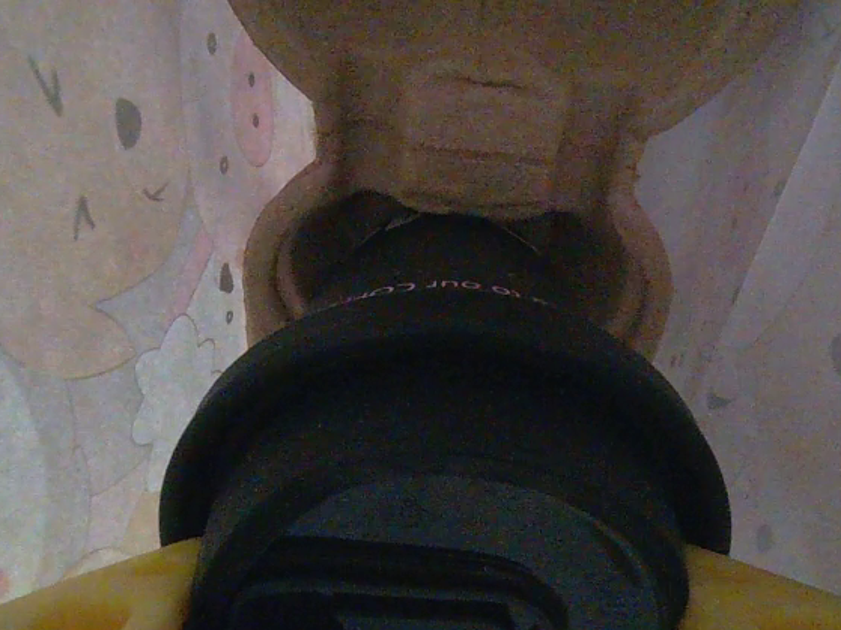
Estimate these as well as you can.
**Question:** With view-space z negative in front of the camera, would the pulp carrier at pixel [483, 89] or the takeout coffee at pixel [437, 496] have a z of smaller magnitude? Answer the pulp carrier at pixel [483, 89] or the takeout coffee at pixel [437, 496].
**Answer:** the takeout coffee

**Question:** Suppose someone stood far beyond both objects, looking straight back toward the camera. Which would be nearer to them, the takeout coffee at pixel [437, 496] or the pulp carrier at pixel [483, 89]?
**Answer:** the pulp carrier

